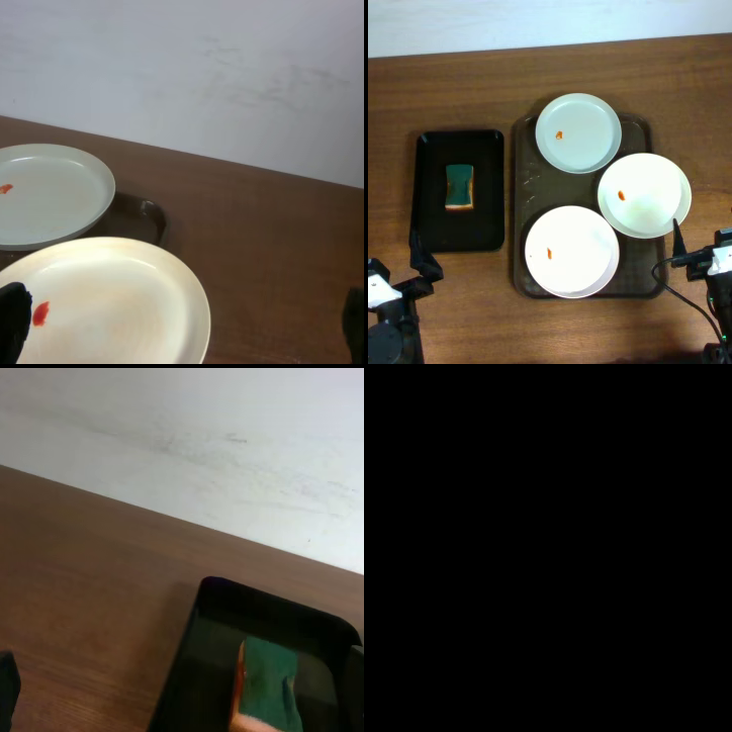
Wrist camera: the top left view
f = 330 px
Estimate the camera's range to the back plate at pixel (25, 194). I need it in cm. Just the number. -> 40.1
